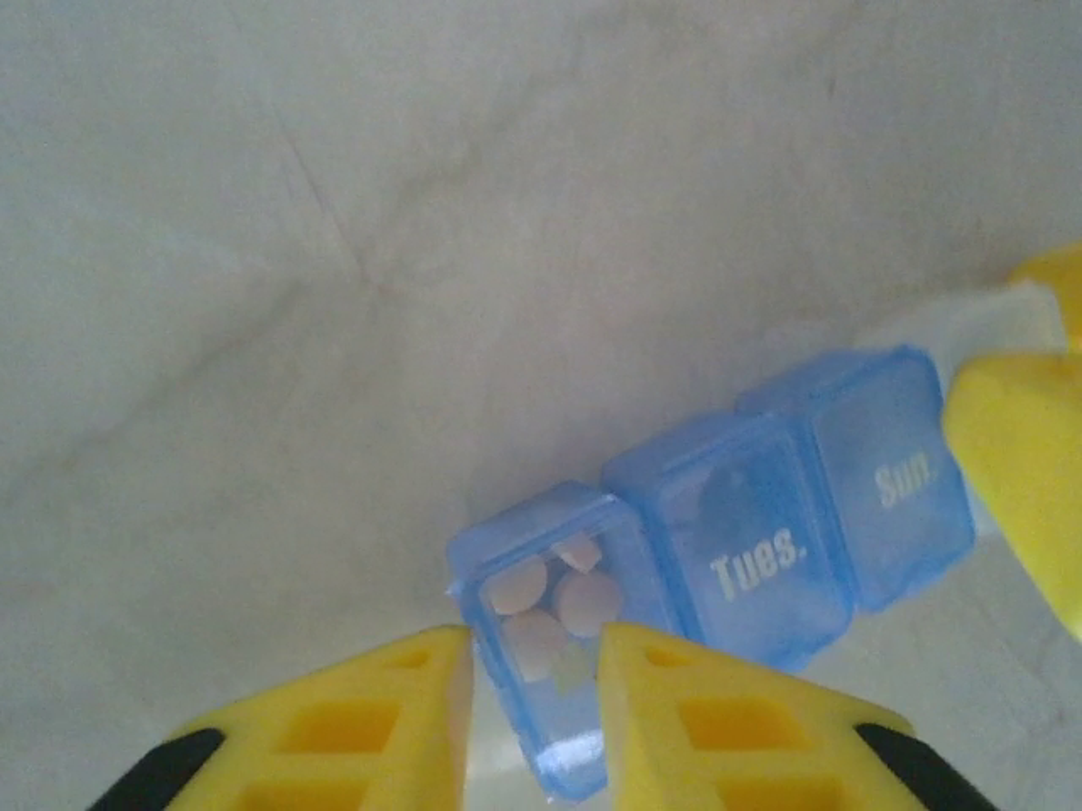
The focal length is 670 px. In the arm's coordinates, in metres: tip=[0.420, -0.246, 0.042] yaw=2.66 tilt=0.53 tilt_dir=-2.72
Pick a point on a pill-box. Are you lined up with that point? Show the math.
Pill-box: at (761, 541)
Going straight down, the gripper lands at: (537, 658)
Gap right in the picture ≈ 0.036 m
Gap up in the picture ≈ 0.014 m
Picture right, in the arm's axes = (cos(yaw), sin(yaw)) = (cos(2.66), sin(2.66)) = (-0.886, 0.463)
Picture up, in the arm's axes = (-sin(yaw), cos(yaw)) = (-0.463, -0.886)
Move = gap right × picture right + gap up × picture up = 0.036 × (-0.886, 0.463) + 0.014 × (-0.463, -0.886) = (-0.038, 0.004) m
Target = tip + move = (0.420, -0.246) + (-0.038, 0.004) = (0.382, -0.242) m
Distance to move = √((-0.038)² + 0.004²) = 0.038 m
Lined up (within 0.02 m)? 0.038 ≥ 0.02, so no
